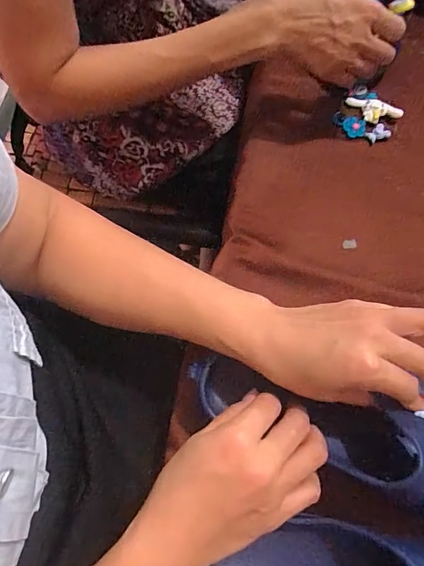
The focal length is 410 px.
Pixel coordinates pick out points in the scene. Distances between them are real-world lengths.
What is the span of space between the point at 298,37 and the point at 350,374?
12.23 inches

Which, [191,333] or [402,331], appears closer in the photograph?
[402,331]

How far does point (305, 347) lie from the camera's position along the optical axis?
11.22 inches

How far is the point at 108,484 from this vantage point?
0.359 meters

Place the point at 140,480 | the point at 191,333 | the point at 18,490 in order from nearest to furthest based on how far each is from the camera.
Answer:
the point at 18,490 < the point at 191,333 < the point at 140,480

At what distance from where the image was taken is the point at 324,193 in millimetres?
448

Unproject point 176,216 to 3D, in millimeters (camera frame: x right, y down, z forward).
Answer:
(-55, -102, 638)

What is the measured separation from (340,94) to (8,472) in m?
0.494

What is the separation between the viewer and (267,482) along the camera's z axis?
0.887 ft

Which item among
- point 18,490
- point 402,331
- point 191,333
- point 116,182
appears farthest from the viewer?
point 116,182

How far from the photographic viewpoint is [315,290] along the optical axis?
402mm

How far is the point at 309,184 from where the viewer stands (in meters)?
0.449

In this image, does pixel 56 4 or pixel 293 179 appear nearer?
pixel 56 4

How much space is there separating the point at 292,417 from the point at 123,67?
0.336 m

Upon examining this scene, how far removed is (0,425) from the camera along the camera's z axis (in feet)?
0.766

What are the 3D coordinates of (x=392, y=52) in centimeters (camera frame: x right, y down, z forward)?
(17.0, -21.6, 39.0)

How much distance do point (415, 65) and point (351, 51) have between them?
7.29 inches

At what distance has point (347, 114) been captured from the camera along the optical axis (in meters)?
0.479

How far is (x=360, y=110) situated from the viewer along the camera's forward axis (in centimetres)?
48.0

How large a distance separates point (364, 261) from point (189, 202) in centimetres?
28.3

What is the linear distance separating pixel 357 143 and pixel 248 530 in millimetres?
404

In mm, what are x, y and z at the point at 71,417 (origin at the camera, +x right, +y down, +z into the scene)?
(-127, 122, 377)

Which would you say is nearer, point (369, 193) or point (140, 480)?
point (140, 480)
